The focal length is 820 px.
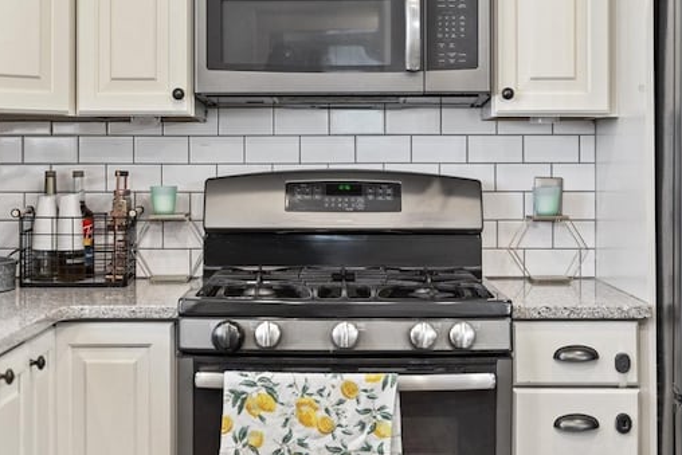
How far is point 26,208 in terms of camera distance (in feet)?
8.52

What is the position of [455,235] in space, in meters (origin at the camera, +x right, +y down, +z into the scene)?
(0.35, 0.02, 2.54)

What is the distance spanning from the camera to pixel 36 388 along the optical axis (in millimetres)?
1891

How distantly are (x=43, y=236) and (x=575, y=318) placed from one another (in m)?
1.54

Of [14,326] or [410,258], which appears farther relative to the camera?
[410,258]

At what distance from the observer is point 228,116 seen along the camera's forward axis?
8.66 ft

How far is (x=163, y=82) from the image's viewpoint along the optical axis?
2.33 metres

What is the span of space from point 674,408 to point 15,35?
1967mm

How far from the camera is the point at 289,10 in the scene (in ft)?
7.66

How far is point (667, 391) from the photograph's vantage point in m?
2.04

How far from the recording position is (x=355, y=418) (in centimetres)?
194

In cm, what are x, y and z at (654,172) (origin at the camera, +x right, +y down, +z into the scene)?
(80, -14, 209)

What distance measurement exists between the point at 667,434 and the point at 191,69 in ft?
5.25

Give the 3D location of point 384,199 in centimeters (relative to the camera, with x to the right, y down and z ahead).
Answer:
(13, -9, 253)

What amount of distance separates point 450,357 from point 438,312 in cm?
12

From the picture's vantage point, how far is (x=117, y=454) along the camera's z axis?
2.07m

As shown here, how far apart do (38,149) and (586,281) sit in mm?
1796

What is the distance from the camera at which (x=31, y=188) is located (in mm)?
2634

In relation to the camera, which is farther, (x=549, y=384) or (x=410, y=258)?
(x=410, y=258)

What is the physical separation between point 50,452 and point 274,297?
65 centimetres
